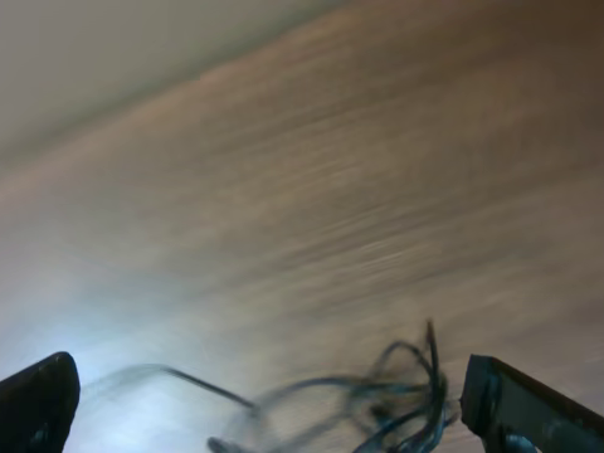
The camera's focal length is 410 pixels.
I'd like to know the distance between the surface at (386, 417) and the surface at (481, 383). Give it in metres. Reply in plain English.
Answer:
About 0.225 metres, straight-line.
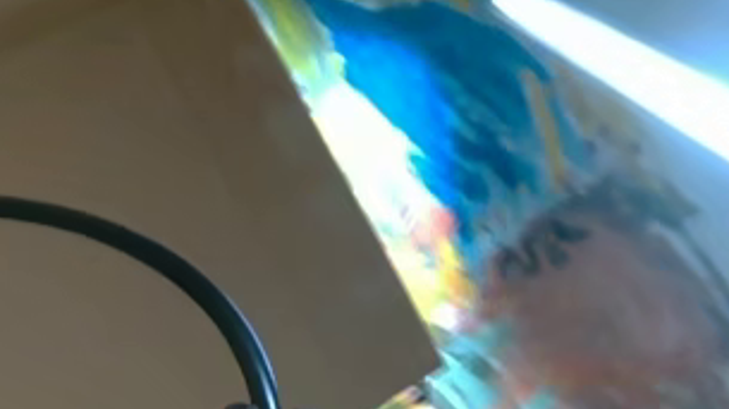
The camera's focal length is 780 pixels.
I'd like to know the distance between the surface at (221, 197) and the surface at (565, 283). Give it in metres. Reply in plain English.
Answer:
About 1.573 metres, straight-line.
